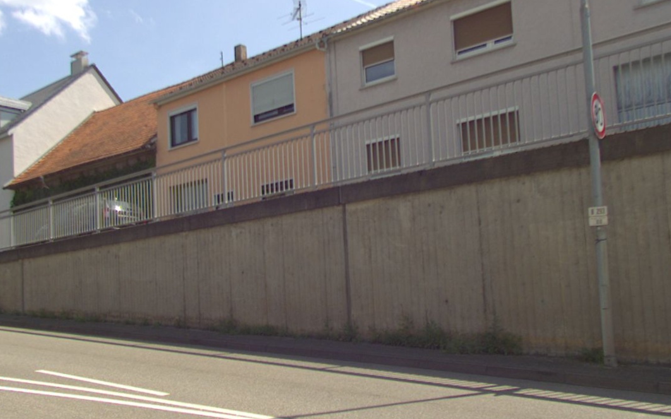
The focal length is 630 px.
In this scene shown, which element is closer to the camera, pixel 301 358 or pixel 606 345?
pixel 606 345

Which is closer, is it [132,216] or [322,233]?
[322,233]

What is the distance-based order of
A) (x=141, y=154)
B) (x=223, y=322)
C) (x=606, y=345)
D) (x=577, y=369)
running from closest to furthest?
(x=577, y=369)
(x=606, y=345)
(x=223, y=322)
(x=141, y=154)

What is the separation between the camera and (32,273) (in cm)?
1790

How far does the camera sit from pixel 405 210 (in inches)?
420

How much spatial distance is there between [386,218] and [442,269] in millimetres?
1329

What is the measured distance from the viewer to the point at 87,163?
27934 mm

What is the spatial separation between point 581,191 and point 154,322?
31.8ft

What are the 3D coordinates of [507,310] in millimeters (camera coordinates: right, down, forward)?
(2521, 1480, 9548)

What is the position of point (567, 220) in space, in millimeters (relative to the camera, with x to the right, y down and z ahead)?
(3217, 169, 9155)

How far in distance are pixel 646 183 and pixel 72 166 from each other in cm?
2583

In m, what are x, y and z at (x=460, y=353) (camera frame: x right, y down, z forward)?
(1.85, 2.11, 9.56)

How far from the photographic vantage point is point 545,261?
30.5ft

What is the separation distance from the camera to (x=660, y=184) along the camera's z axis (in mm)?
8562

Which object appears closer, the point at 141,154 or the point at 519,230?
the point at 519,230

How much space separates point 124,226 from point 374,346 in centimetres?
1041

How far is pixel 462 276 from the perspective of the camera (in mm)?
10004

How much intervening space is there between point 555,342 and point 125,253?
407 inches

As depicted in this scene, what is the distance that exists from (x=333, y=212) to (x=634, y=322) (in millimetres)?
5148

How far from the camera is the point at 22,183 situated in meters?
30.9

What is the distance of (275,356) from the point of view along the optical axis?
10.4 m

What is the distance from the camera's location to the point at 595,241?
8.95 meters

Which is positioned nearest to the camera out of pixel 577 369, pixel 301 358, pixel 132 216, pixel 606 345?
pixel 577 369
